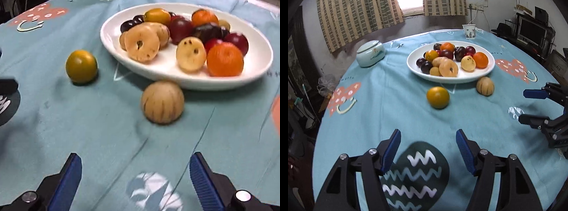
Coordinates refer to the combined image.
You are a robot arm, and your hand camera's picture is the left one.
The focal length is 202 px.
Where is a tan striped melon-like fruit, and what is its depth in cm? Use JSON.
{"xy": [161, 102], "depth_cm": 17.9}
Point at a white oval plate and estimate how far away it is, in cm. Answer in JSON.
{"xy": [254, 77], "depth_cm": 19.0}
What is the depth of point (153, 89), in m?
0.186
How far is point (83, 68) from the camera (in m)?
0.223
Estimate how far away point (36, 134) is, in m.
0.182
